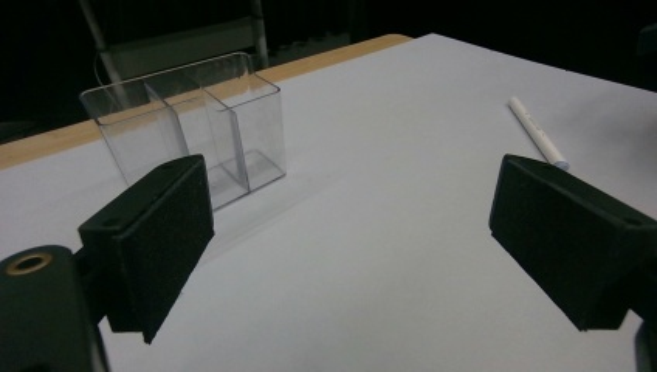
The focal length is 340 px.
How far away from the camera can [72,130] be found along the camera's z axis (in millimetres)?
429

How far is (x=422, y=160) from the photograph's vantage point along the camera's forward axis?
1.142 ft

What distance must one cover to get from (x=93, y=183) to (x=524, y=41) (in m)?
0.95

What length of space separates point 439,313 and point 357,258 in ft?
0.22

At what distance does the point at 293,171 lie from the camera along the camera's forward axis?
334 mm

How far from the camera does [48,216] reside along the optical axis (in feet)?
0.94

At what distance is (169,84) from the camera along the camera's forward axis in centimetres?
27.0

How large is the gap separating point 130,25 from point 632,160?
1861mm

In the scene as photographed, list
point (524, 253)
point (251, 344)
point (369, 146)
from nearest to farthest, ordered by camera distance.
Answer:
1. point (524, 253)
2. point (251, 344)
3. point (369, 146)

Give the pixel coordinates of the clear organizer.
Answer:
(186, 135)

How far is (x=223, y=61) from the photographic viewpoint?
28.8 cm

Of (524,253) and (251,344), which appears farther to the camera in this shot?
(251,344)

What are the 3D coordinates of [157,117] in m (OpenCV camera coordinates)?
(-0.112, -0.045, 0.219)

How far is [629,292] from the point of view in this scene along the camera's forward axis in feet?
0.22

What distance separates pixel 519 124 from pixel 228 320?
1.272 feet

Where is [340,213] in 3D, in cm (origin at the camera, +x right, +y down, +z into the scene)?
(1.0, 2.3, 28.9)

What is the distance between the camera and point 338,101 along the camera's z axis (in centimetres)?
45.2

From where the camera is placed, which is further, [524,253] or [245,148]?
[245,148]
